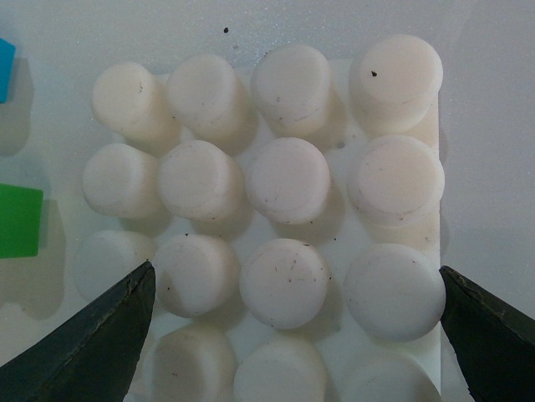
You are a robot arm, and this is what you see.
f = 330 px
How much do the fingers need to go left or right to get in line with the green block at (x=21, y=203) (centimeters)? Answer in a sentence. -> The arm's lateral step to align the jaws with the green block at (x=21, y=203) is 11.6cm to the left.
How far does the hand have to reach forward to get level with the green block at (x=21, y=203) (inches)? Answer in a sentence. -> The along-axis distance from the fingertips to the green block at (x=21, y=203) works out to 2.0in.
